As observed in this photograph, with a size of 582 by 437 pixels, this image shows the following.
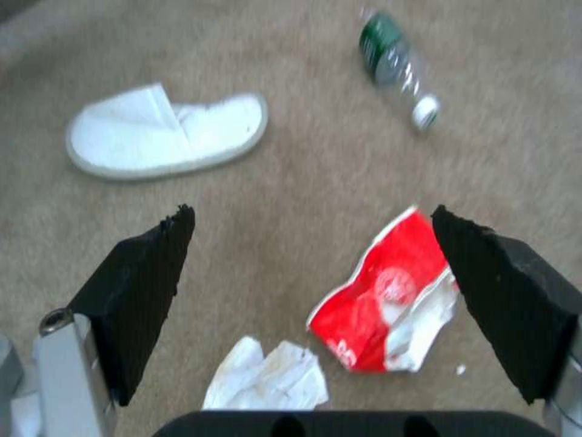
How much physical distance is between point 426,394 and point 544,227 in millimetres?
218

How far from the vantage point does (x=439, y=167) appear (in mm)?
379

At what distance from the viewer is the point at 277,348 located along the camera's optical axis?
0.891 ft

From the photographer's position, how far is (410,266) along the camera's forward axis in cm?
28.7

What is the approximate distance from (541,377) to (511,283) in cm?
1.9

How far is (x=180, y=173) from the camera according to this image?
0.37m

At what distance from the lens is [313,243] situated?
33.4cm

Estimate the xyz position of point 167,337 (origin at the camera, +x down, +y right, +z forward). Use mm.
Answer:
(89, -123, 290)

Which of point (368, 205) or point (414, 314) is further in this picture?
point (368, 205)

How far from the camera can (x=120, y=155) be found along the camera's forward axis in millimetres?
365

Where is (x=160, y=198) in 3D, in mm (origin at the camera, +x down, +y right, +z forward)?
(-17, -160, 358)

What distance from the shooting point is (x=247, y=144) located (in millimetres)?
384

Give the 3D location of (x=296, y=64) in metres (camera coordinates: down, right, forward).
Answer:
(-0.177, 0.006, 0.457)

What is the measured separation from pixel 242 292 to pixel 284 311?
1.85 inches

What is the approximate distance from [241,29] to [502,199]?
42.7 cm

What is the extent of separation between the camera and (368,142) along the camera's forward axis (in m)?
0.40

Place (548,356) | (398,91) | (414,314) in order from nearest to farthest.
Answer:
(548,356), (414,314), (398,91)

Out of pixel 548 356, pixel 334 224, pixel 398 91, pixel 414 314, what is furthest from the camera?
pixel 398 91

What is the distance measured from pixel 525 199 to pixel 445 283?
16.7cm

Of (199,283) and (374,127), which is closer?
(199,283)

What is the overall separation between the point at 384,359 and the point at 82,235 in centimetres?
34.2

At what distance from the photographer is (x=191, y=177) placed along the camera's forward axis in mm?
371

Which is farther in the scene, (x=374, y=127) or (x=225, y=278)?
(x=374, y=127)
